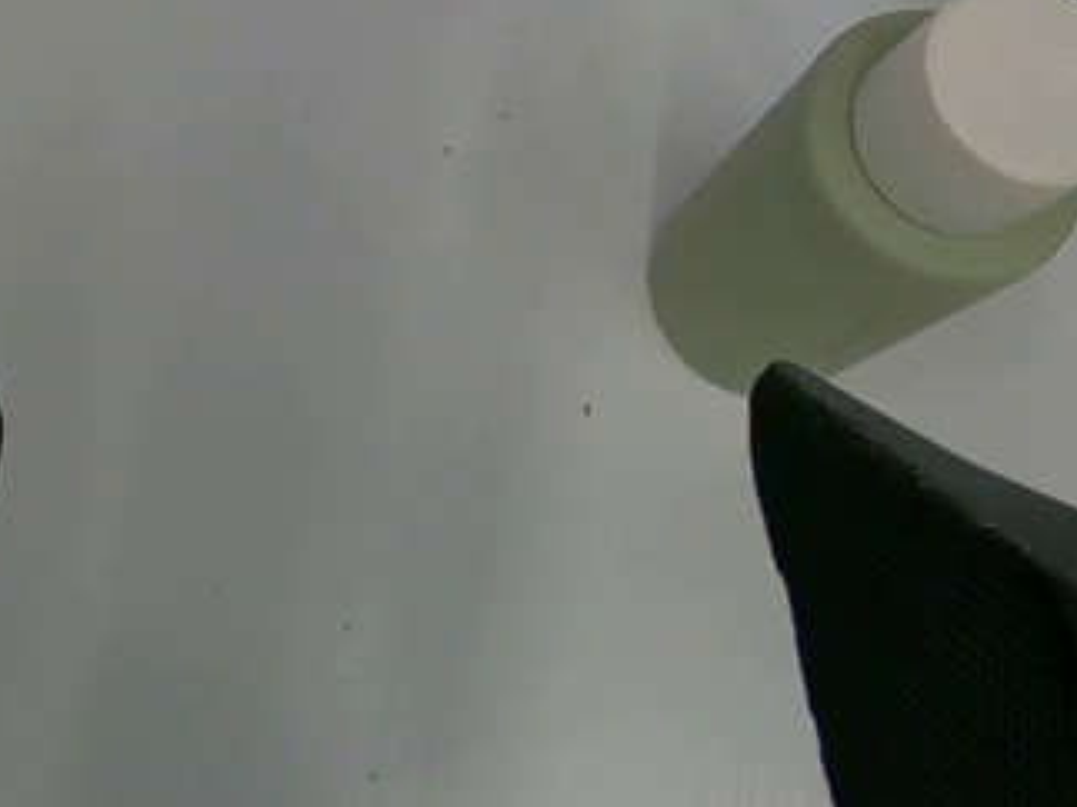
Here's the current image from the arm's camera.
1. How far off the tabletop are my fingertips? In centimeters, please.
The drop is 22.8 centimetres.
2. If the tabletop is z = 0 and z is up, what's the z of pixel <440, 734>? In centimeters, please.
Its height is 0.0 centimetres.
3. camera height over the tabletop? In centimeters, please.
It's 37.4 centimetres up.
